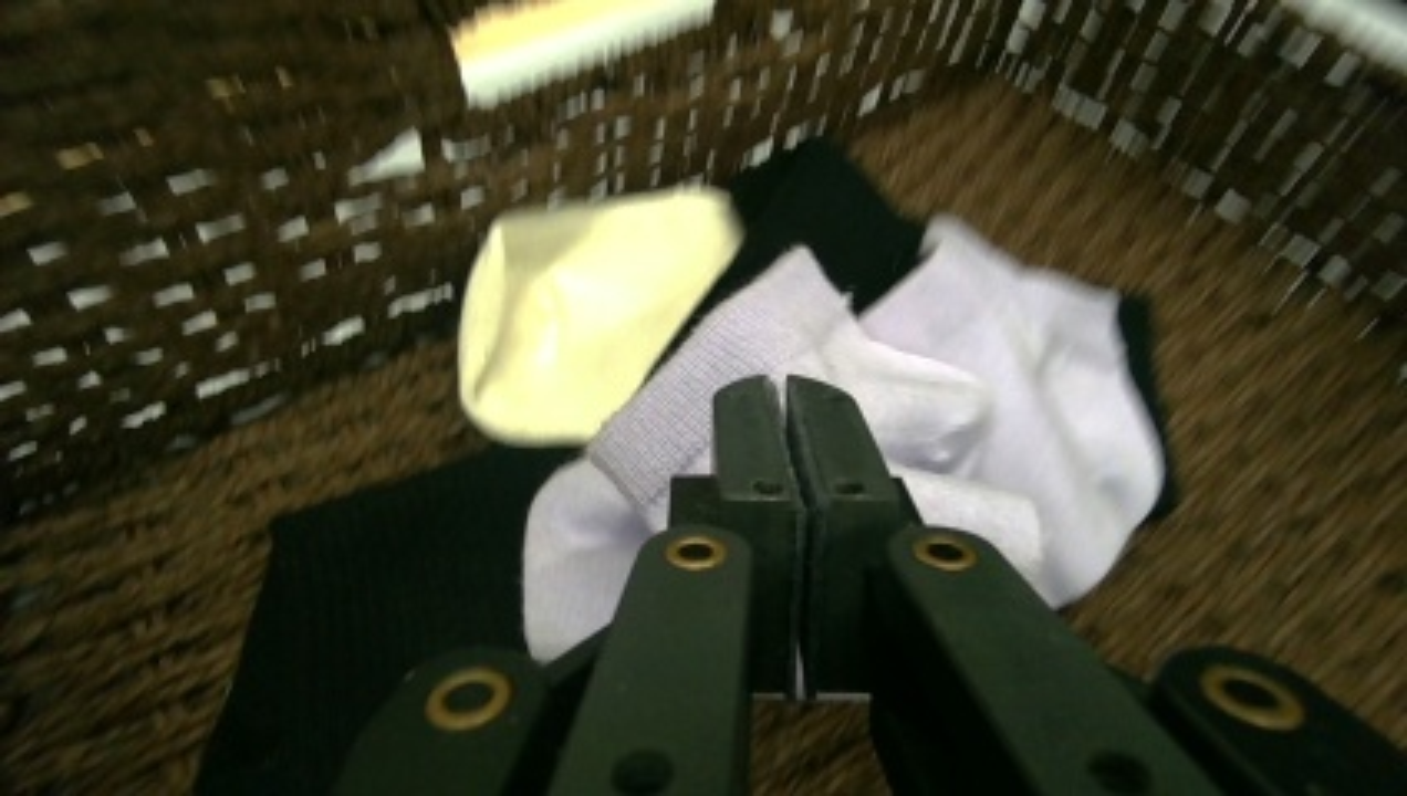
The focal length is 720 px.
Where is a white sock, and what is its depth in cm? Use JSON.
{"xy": [980, 313], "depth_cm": 16.7}
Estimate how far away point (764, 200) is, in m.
0.22
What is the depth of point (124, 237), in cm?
14.6
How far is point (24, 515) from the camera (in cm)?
17.3
